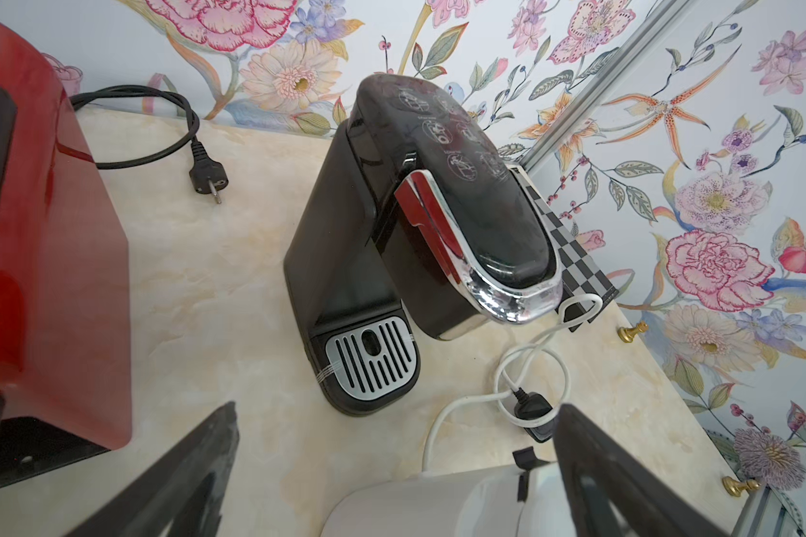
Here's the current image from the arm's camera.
Q: What's the remaining forward stroke to the black coffee machine at (419,229)? [millimeters]
A: 117
Q: TCP to the red machine at (35,281), side/vertical/depth components? [millimeters] Positive means right and up and forward.
A: (-154, 12, 53)
Q: Which way is the black coffee machine at (419,229) from the fingertips, left or right, and how far? [millimeters] Positive means right.
A: 13
